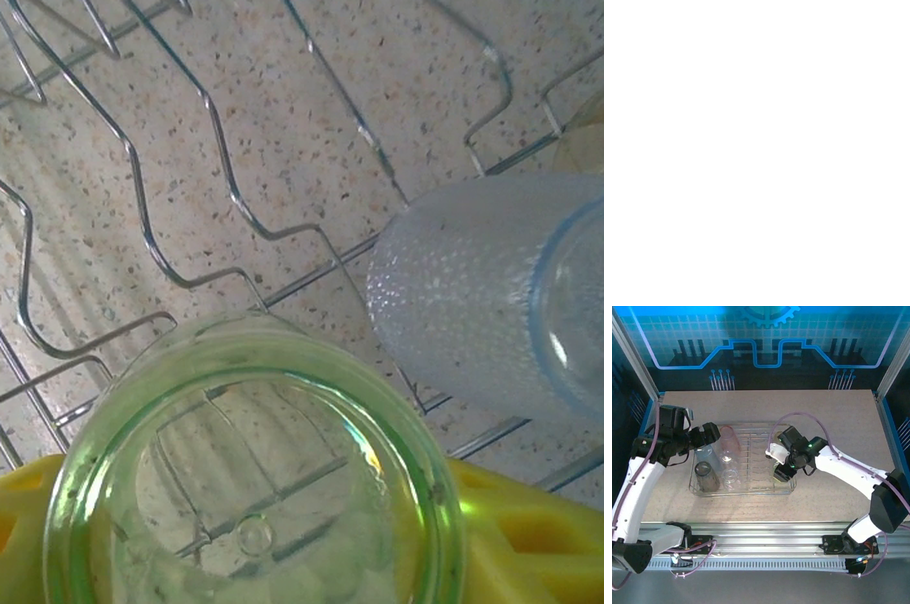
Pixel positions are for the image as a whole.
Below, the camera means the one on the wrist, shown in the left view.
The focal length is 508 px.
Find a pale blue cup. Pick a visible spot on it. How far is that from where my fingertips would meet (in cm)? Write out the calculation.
Where the fingertips would meet: pixel (253, 489), depth: about 9.3 cm
Pale blue cup: pixel (477, 311), depth: about 11.3 cm
Ahead = object depth - fingertip depth = 11.3 - 9.3 = 2.0 cm
Right of the fingertips: about 5.0 cm
Down from the fingertips: about -3.2 cm
Straight-line distance = sqrt(ahead^2 + right^2 + down^2) = sqrt(2.0^2 + 5.0^2 + (-3.2)^2) = 6.3 cm
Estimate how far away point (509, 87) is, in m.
0.202
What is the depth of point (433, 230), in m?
0.137
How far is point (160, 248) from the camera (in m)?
0.205
